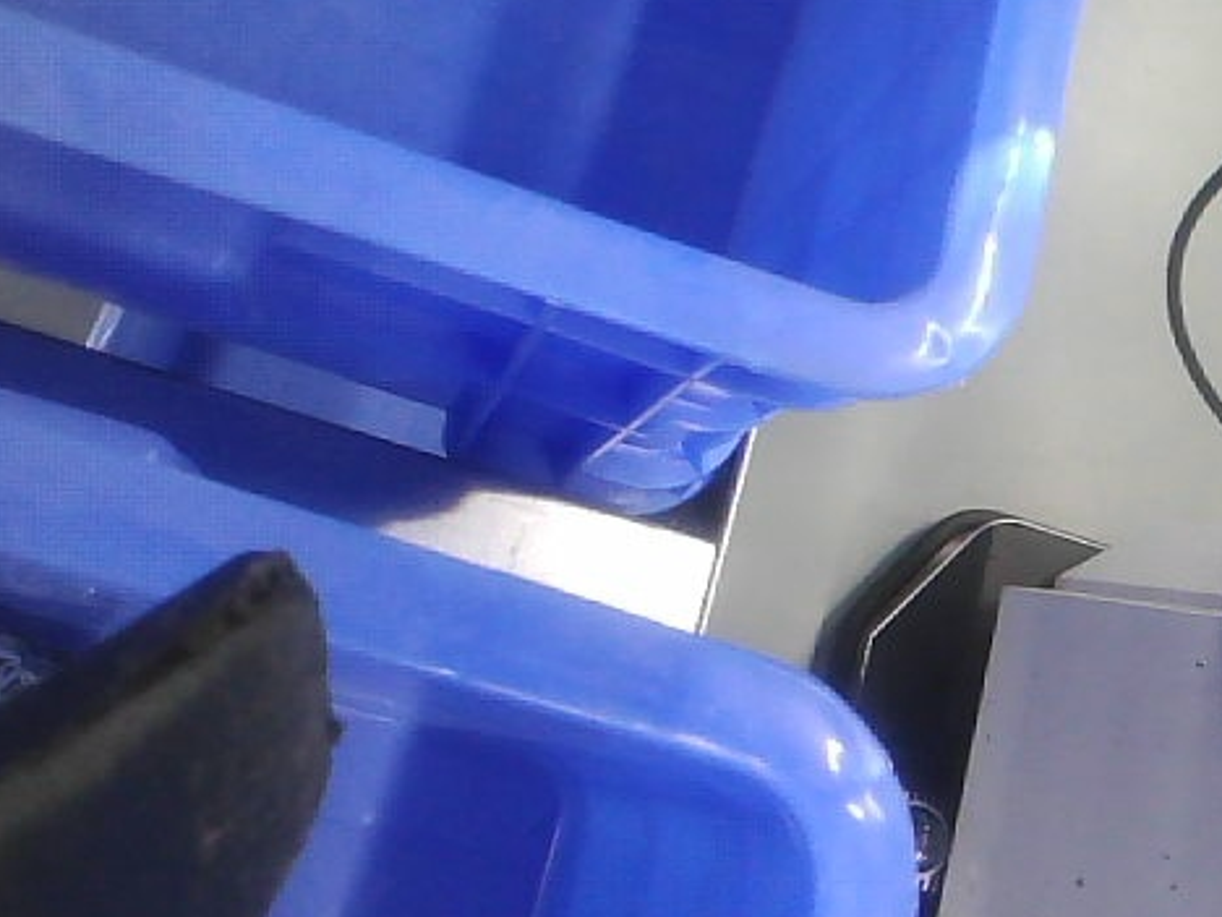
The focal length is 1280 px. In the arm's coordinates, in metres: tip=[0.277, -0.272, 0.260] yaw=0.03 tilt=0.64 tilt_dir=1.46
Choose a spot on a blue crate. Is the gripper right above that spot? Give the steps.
Blue crate: at (601, 113)
Spot straight below the gripper: (711, 710)
Error right in the picture ≈ -0.022 m
Error up in the picture ≈ 0.163 m
Picture right, in the arm's axes = (cos(yaw), sin(yaw)) = (cos(0.03), sin(0.03)) = (1.000, 0.030)
Picture up, in the arm's axes = (-sin(yaw), cos(yaw)) = (-0.030, 1.000)
Move = error right × picture right + error up × picture up = -0.022 × (1.000, 0.030) + 0.163 × (-0.030, 1.000) = (-0.027, 0.162) m
Target = tip + move = (0.277, -0.272) + (-0.027, 0.162) = (0.250, -0.110) m
Length of the move = √((-0.027)² + 0.162²) = 0.164 m
Lined up (within 0.02 m)? 0.164 ≥ 0.02, so no
